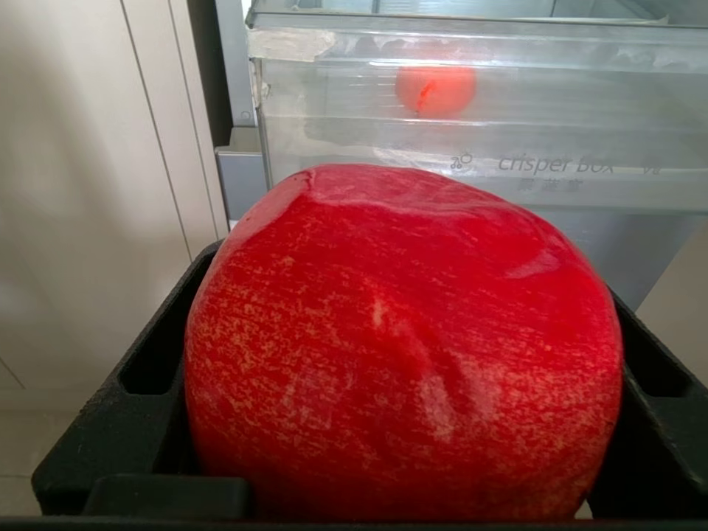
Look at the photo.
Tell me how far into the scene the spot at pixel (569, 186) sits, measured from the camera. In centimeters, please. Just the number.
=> 38.5
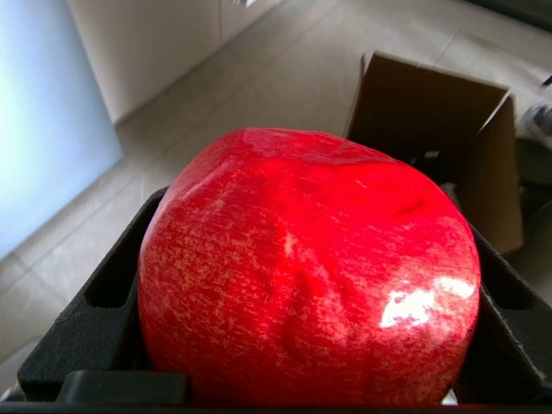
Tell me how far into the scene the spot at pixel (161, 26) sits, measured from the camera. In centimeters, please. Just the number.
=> 123.8
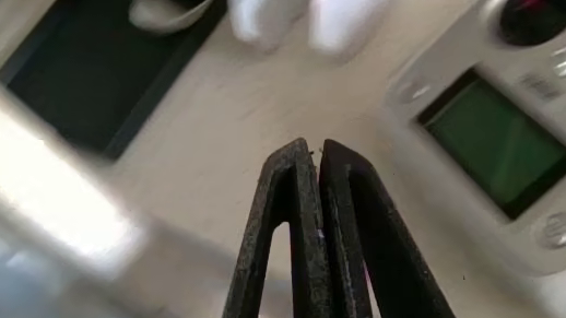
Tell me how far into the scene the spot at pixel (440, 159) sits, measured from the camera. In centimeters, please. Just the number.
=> 36.7
